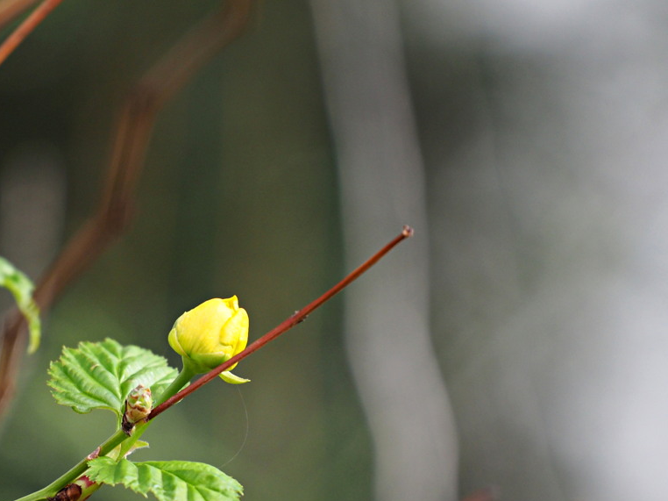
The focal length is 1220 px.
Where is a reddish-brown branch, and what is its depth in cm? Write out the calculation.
Location: (284, 324)
Opposite edges: (147, 418), (411, 233)
Apparent size = √((411 − 147)² + (418 − 233)²) = 322 px
Physical size ≈ 4.1 cm
Distance from the camera = focal length × physical size / apparent size = 1220 × 4.1 / 322 = 15.5 cm
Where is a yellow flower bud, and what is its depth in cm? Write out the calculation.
Location: (211, 336)
Opposite edges: (185, 366), (239, 306)
Apparent size = √((239 − 185)² + (366 − 306)²) = 81 px
Physical size ≈ 1.1 cm
Distance from the camera = focal length × physical size / apparent size = 1220 × 1.1 / 81 = 16.6 cm
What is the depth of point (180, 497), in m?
0.16
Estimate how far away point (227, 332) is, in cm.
16.8
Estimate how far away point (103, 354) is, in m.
0.18
